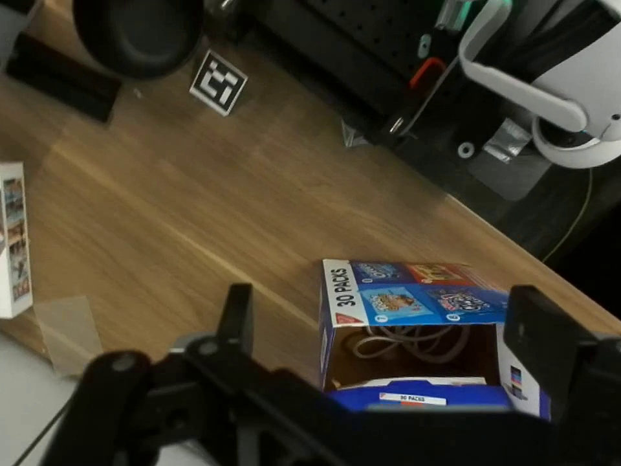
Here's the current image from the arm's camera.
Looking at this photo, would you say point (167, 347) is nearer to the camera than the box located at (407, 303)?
No
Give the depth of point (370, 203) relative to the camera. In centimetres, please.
72.3 centimetres from the camera.
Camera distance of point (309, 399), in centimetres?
That's 8.9 centimetres.
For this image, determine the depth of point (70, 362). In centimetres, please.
About 78.7 centimetres.
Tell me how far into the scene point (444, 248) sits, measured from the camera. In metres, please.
The depth is 0.738 metres.
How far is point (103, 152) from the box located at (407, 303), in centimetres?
My estimate is 49.7 centimetres.
